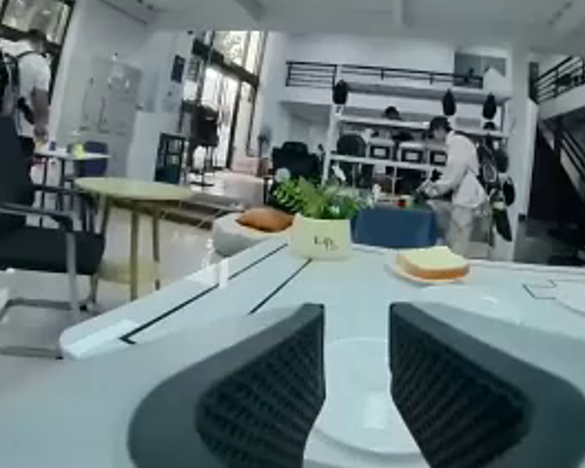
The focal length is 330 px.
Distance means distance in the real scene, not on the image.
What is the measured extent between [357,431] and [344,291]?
0.28 meters

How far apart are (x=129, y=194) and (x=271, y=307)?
1290mm

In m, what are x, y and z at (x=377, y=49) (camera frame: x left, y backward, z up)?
(-1.337, -4.690, 2.954)

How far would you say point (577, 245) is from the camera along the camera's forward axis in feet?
9.55

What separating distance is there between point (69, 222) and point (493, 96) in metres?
3.48

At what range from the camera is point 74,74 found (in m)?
3.53

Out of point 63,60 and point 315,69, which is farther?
point 315,69

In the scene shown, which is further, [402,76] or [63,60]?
[402,76]

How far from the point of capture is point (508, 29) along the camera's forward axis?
2890 millimetres

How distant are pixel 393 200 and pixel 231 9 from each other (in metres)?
3.38

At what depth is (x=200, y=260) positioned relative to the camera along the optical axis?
2.94 m

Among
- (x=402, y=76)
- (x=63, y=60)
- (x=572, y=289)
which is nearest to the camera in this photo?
(x=572, y=289)

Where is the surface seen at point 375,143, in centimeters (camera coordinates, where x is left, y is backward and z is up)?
(-87.7, -337.3, 95.1)

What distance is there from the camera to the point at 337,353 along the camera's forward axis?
13.32 inches

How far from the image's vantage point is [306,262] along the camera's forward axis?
0.63 m

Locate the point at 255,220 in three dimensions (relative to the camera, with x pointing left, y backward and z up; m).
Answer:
(0.351, -3.251, 0.121)

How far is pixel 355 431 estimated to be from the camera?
238mm

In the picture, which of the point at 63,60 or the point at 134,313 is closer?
the point at 134,313

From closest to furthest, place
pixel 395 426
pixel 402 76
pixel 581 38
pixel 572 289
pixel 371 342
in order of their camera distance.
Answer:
pixel 395 426 → pixel 371 342 → pixel 572 289 → pixel 581 38 → pixel 402 76

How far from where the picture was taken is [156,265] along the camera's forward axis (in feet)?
6.46

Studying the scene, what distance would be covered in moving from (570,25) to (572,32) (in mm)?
441

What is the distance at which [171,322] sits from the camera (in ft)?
1.24

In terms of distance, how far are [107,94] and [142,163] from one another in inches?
44.78
